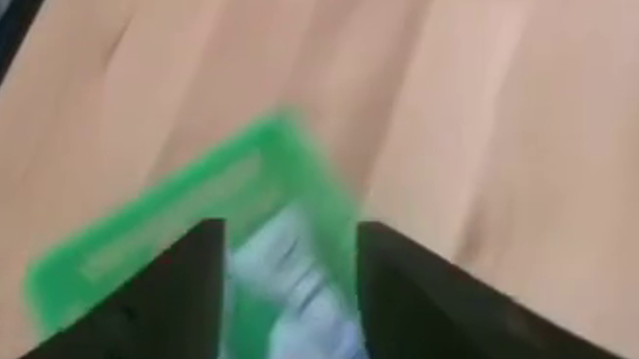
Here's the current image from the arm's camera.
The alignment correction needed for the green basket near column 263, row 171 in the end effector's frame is 0.003 m to the left and 0.043 m down.
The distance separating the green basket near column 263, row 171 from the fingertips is 0.135 m.
